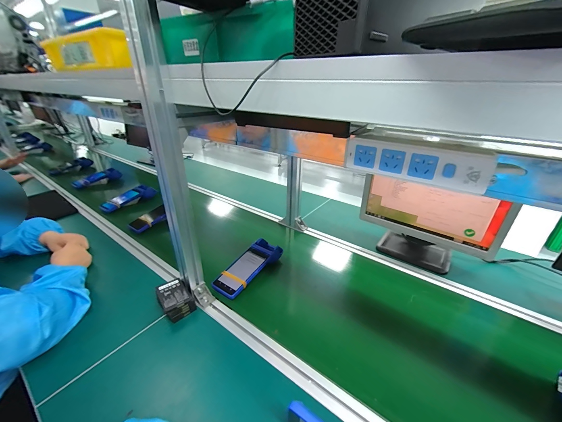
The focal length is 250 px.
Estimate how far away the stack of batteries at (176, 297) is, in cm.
59.2
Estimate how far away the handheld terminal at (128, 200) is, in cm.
110.3
